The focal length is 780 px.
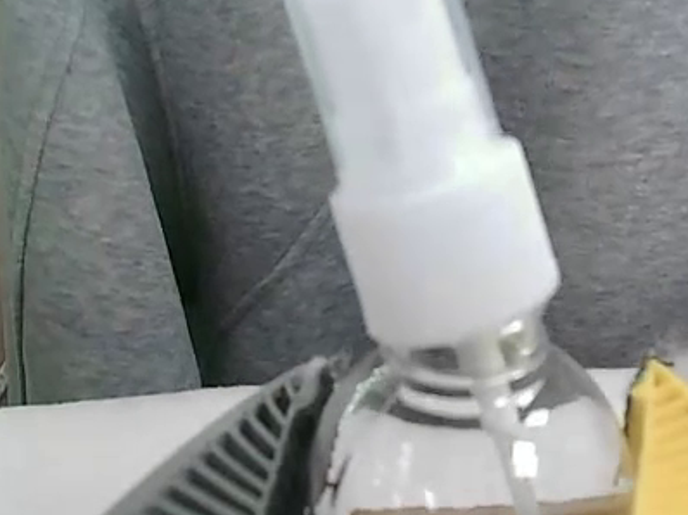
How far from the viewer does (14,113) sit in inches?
11.67

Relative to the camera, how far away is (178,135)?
0.319 m

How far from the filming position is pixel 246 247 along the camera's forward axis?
335 mm

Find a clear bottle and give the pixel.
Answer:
[441,431]

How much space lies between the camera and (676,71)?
0.268 metres

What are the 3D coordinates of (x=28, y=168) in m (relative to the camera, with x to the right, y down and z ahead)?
(-0.118, -0.034, 0.302)

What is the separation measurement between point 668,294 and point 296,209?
15.4 centimetres

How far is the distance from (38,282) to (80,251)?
2.1cm

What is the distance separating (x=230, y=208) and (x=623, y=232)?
0.522 feet

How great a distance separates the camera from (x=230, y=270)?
13.54 inches

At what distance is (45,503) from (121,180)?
0.402 feet

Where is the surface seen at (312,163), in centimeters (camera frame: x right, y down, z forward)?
(-1.2, -3.7, 30.4)

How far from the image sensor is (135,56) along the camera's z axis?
29.8cm

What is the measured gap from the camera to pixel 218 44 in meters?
0.288

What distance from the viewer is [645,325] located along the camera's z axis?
314mm
